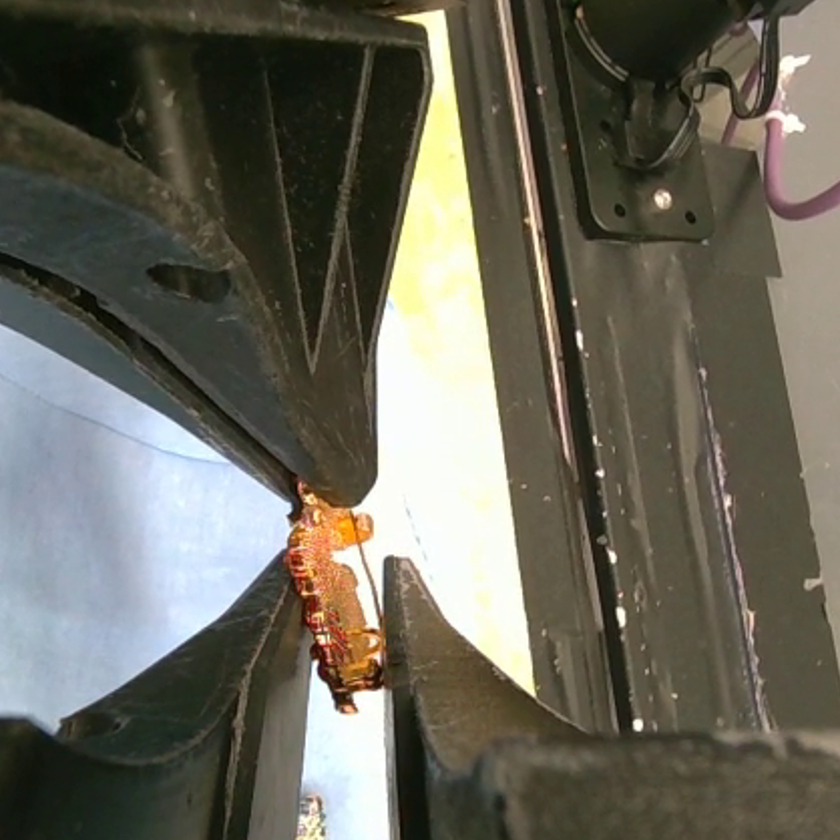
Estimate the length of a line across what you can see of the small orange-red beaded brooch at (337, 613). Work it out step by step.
True size ≈ 3.5 cm
Endpoints: (326, 502), (347, 712)
Size in pixels = √((347 − 326)² + (712 − 502)²) = 211 px
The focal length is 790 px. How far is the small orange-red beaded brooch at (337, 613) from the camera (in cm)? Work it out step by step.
Depth = focal length × true size / size in pixels = 790 × 3.5 / 211 = 13.1 cm
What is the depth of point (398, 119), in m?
0.121
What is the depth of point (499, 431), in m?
0.309
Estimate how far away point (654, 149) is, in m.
0.348
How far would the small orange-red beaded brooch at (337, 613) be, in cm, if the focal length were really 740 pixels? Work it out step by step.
Depth = focal length × true size / size in pixels = 740 × 3.5 / 211 = 12.3 cm
